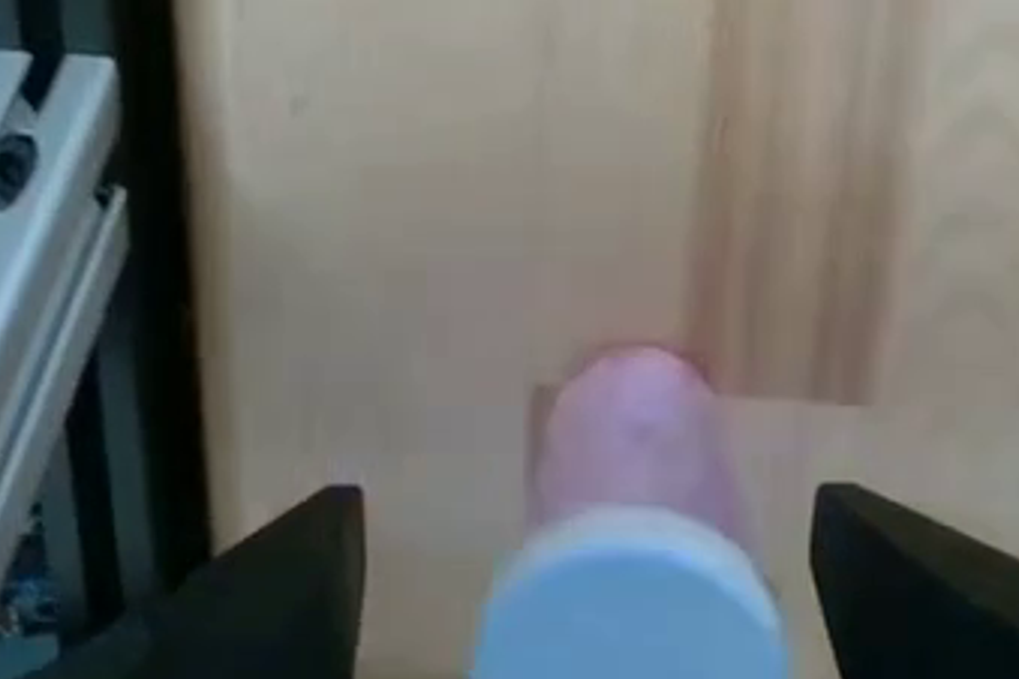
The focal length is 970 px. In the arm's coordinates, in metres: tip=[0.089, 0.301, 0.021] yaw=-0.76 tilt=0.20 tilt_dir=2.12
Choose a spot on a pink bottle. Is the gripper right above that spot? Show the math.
Pink bottle: at (629, 617)
Going straight down, the gripper lands at: (615, 526)
Error right in the picture: about 0.005 m
Error up in the picture: about 0.010 m, after correcting for the viewing angle (in raw pixels, the point is below the landing spot)
Picture right, in the arm's axes = (cos(yaw), sin(yaw)) = (cos(-0.76), sin(-0.76)) = (0.725, -0.689)
Picture up, in the arm's axes = (-sin(yaw), cos(yaw)) = (0.689, 0.725)
Move = error right * picture right + error up * picture up = 0.005 * (0.725, -0.689) + 0.010 * (0.689, 0.725) = (0.011, 0.004) m
Goal = tip + move = (0.089, 0.301) + (0.011, 0.004) = (0.100, 0.305) m
Length of the move = sqrt(0.011^2 + 0.004^2) = 0.012 m
Lined up (within 0.02 m)? 0.012 < 0.02, so yes
